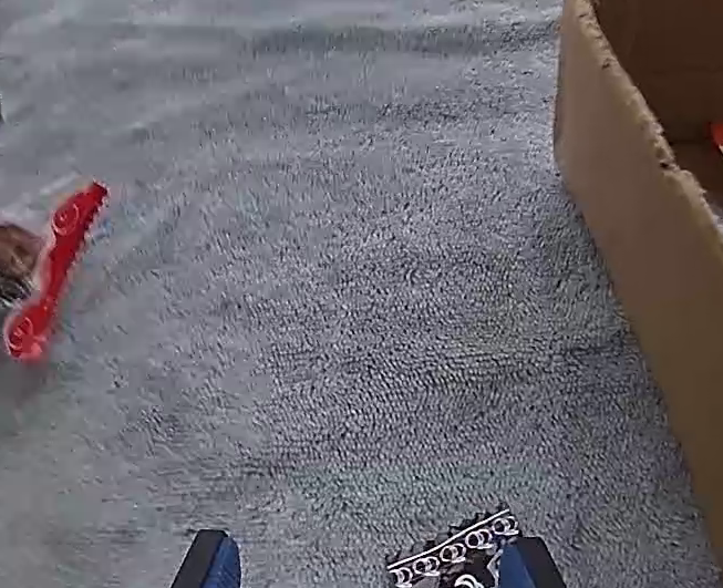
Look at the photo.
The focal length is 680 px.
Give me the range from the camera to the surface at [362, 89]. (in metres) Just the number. 0.218
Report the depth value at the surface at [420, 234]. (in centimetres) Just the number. 18.1
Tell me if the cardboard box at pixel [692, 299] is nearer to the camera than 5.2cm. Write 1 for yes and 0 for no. 0
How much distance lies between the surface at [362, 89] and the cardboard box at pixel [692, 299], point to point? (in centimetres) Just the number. 14.2
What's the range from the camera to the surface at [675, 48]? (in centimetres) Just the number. 15.3
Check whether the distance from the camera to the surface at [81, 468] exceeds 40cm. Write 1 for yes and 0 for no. 0
